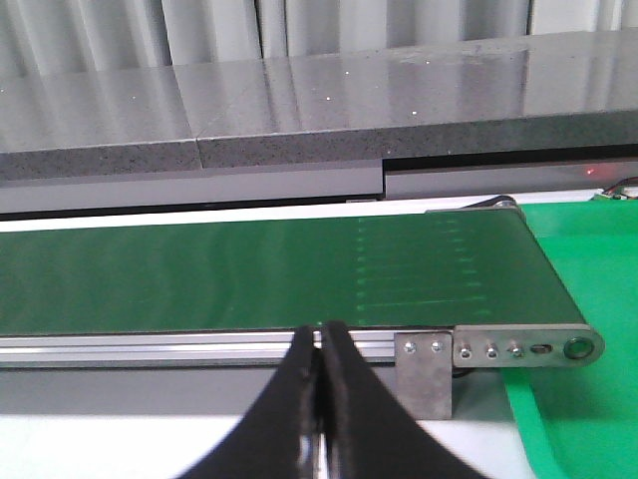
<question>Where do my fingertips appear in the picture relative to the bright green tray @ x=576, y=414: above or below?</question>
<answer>The fingertips appear above the bright green tray @ x=576, y=414 in the picture.</answer>
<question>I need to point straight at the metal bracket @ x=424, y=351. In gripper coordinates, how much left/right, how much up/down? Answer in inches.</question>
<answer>Move 2.4 inches to the right and 4.0 inches down.</answer>
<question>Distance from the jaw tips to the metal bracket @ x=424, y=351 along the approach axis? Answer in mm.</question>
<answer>Around 152 millimeters forward.</answer>
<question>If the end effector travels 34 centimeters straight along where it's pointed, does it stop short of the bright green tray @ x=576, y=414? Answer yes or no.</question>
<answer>no</answer>
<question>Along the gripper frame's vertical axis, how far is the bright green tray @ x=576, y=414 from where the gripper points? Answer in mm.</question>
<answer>It's 145 millimeters down.</answer>
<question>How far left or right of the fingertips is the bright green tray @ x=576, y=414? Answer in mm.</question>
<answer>Looks like 157 millimeters to the right.</answer>
